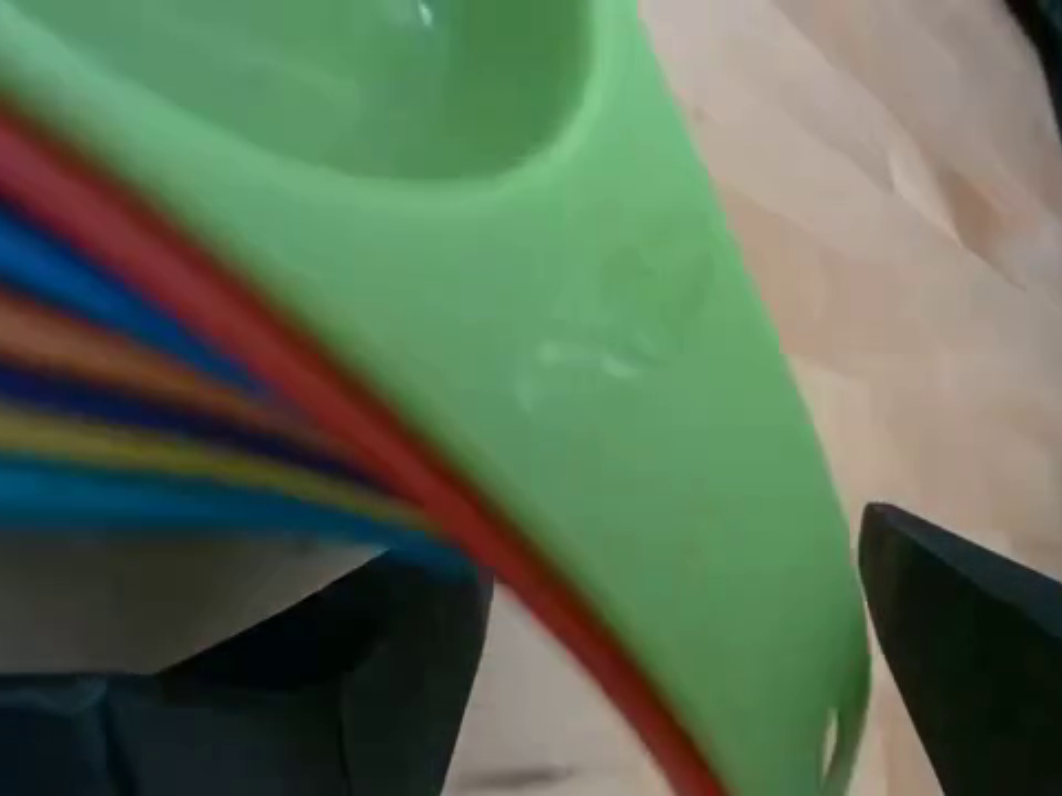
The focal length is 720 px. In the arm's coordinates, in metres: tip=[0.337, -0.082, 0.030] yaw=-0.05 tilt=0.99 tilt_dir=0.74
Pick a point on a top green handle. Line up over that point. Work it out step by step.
Top green handle: pixel (525, 361)
Going straight down, the gripper lands at: (515, 546)
Offset right in the image ≈ -0.054 m
Offset up in the image ≈ 0.006 m
Image right, in the arm's axes = (cos(yaw), sin(yaw)) = (cos(-0.05), sin(-0.05)) = (0.999, -0.050)
Image up, in the arm's axes = (-sin(yaw), cos(yaw)) = (0.050, 0.999)
Move = offset right × image right + offset up × image up = -0.054 × (0.999, -0.050) + 0.006 × (0.050, 0.999) = (-0.054, 0.009) m
Goal = tip + move = (0.337, -0.082) + (-0.054, 0.009) = (0.283, -0.073) m
Length of the move = √((-0.054)² + 0.009²) = 0.055 m
Lined up already (within 0.02 m)? 0.055 ≥ 0.02, so no
